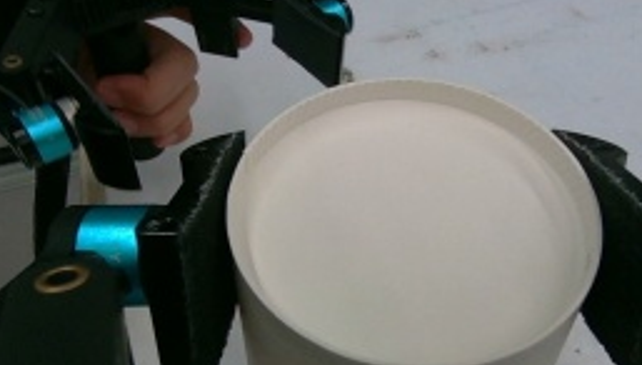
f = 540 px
Where in the image can you see the cup?
(x=413, y=278)
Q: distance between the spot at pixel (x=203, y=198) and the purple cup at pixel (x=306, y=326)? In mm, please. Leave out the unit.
No purple cup in this image
